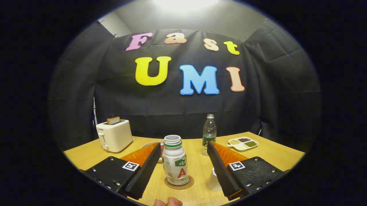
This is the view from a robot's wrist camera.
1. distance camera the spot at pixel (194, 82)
It's about 75.4 cm away.
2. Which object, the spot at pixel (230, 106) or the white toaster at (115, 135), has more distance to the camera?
That would be the spot at pixel (230, 106).
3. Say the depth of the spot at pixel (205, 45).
About 78.7 cm.
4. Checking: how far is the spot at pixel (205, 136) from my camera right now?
Maybe 33.8 cm.
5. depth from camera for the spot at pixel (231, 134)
The depth is 80.5 cm.
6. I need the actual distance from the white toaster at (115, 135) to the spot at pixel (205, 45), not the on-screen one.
It comes to 113.9 cm.
